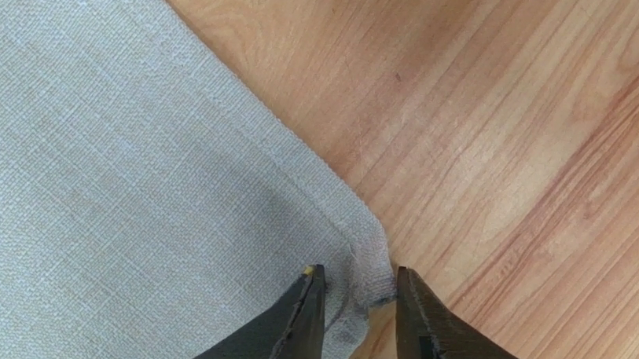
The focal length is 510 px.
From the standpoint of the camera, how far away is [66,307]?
6.07 inches

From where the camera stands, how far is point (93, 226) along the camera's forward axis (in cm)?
15.3

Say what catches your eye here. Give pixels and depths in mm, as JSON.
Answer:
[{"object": "napkin", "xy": [31, 165], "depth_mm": 152}, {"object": "wood table", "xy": [585, 82], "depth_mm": 150}]

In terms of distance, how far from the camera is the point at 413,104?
0.150 m

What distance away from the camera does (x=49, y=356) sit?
0.508ft

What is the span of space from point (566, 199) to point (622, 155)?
0.022 meters

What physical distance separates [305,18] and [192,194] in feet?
0.197

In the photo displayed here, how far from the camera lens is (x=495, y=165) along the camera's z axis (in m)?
0.151

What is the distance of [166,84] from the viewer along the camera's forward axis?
0.494 feet

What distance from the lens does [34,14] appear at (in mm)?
150

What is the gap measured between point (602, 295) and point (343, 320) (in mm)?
83

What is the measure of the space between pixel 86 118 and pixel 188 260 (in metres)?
0.049

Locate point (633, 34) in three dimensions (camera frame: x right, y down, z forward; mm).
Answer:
(94, -44, 149)

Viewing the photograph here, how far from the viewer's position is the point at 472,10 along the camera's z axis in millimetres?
149

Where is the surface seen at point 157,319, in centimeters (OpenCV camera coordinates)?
(-4.8, 4.2, 15.4)
